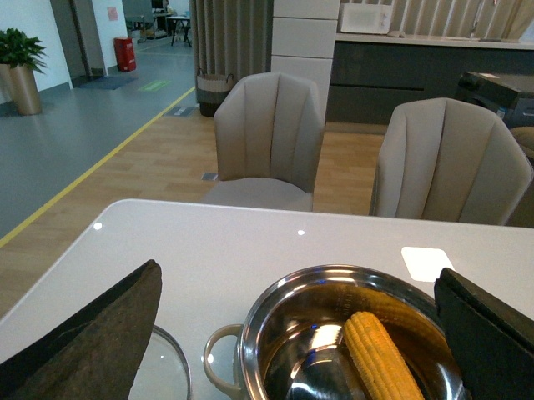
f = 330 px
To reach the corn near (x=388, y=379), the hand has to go right.
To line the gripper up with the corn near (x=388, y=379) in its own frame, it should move 0.117m right and 0.258m down.
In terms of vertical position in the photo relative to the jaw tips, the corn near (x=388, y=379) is further down.
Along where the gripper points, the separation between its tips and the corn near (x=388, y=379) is 0.128m.
